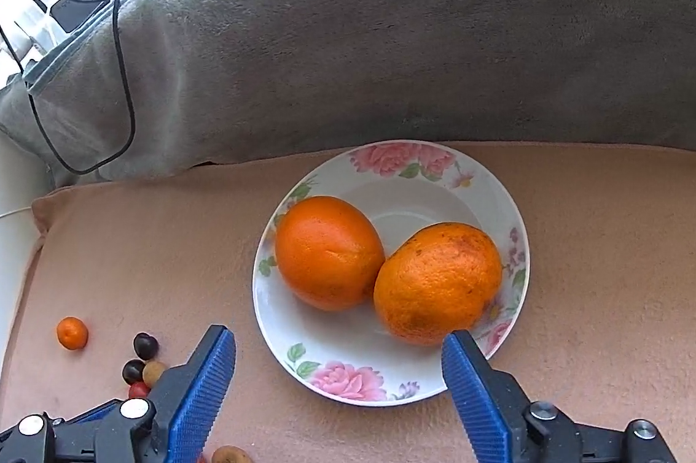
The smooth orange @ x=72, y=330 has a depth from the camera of 32.5 cm.
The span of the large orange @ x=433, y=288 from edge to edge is 6.9 cm.
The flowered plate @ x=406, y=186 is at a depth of 26.4 cm.
